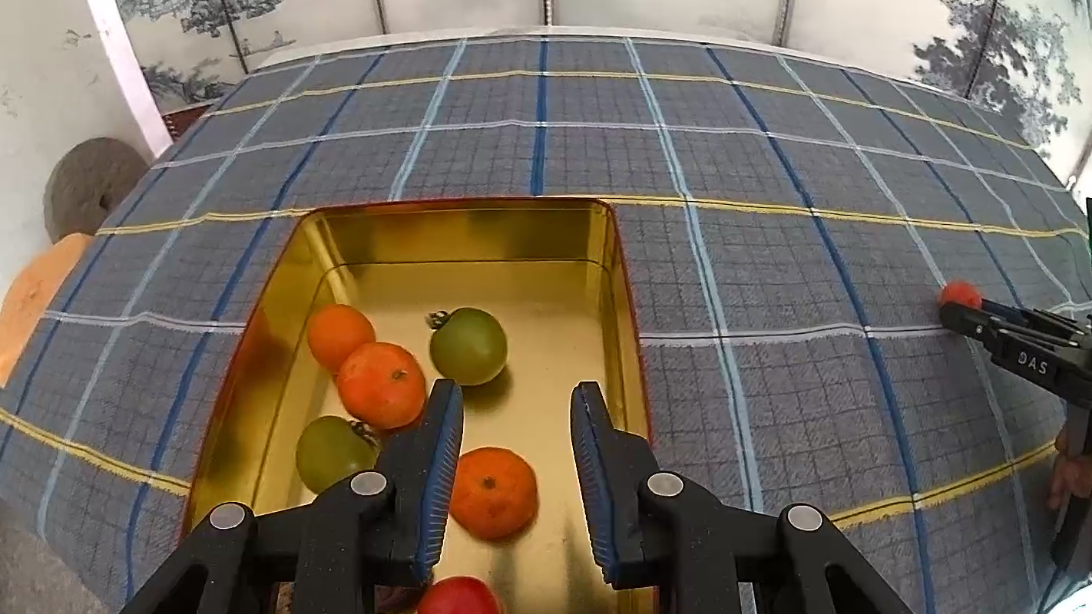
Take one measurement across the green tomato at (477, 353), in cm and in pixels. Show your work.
True span ≈ 3.4 cm
Edges: (441, 325), (501, 371)
Span in the image = √((501 − 441)² + (371 − 325)²) = 76 px
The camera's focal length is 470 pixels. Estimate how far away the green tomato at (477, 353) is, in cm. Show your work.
Depth = focal length × true span / span in the image = 470 × 3.4 / 76 = 21.0 cm
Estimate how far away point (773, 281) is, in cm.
25.9
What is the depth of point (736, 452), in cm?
19.2
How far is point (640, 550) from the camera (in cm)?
6.4
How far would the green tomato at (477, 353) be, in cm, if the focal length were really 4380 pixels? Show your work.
Depth = focal length × true span / span in the image = 4380 × 3.4 / 76 = 195.9 cm
